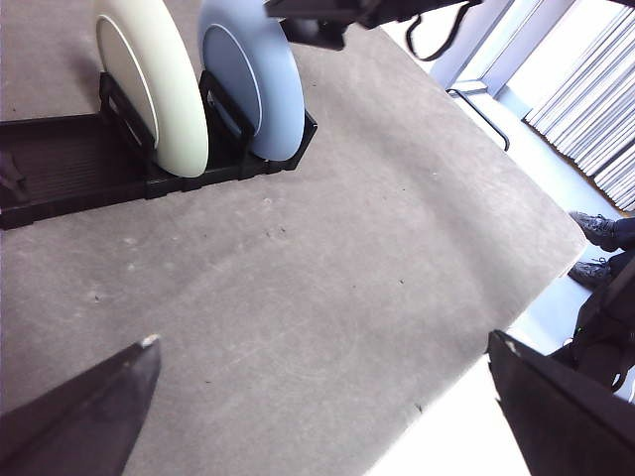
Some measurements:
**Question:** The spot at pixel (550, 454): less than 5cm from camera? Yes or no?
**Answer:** No

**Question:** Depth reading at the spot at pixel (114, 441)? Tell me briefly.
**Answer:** It's 10.1cm away.

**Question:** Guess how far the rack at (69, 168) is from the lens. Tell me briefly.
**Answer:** It's roughly 45.5cm from the lens.

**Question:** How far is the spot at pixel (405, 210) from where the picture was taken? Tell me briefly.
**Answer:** About 67.8cm from the camera.

